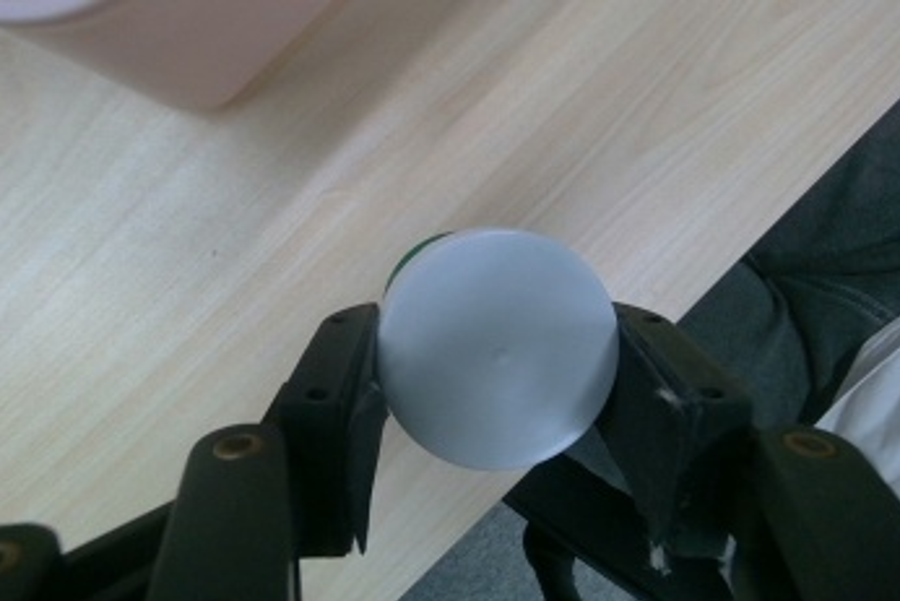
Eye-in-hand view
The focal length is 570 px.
1. How broad is the pale round disc at pixel (495, 344)? In cm, please. Roughly is fine. Don't use digits.
Four centimetres.
